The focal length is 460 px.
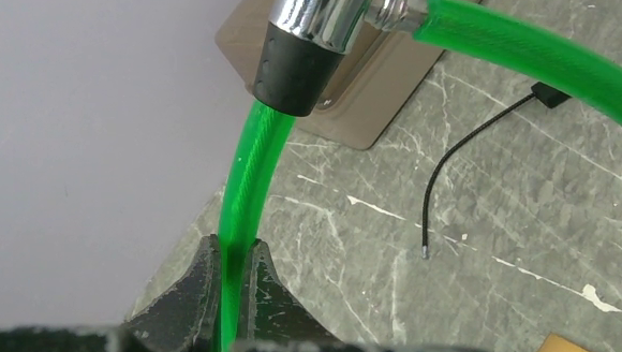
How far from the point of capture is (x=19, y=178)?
619mm

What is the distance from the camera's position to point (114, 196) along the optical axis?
2.347 ft

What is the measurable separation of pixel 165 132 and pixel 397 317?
0.465 meters

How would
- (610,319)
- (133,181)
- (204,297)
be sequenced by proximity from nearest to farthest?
(204,297), (610,319), (133,181)

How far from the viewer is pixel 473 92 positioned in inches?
24.63

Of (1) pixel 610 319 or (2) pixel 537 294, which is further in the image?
(2) pixel 537 294

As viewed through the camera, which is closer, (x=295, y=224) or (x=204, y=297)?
(x=204, y=297)

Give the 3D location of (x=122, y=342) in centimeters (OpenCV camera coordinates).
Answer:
(-1.4, 1.3, 3.4)

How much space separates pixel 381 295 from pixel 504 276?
0.428ft

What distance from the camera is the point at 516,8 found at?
67.0 cm

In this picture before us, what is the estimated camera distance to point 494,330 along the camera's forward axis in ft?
1.470

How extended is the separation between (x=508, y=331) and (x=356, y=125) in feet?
1.008

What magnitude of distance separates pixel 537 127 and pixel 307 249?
31.1 cm

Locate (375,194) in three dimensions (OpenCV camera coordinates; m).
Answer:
(0.083, 0.025, 0.619)

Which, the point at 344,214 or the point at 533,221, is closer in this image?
the point at 533,221

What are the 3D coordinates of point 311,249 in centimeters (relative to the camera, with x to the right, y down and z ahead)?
(-0.1, 10.0, 62.8)

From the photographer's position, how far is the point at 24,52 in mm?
586

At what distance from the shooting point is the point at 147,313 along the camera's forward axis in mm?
81

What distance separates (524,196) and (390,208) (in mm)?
151

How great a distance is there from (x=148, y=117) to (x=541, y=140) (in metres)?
0.542

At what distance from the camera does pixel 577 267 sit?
1.451 feet

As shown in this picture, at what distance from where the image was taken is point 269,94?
115mm

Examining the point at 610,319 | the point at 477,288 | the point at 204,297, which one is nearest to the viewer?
the point at 204,297
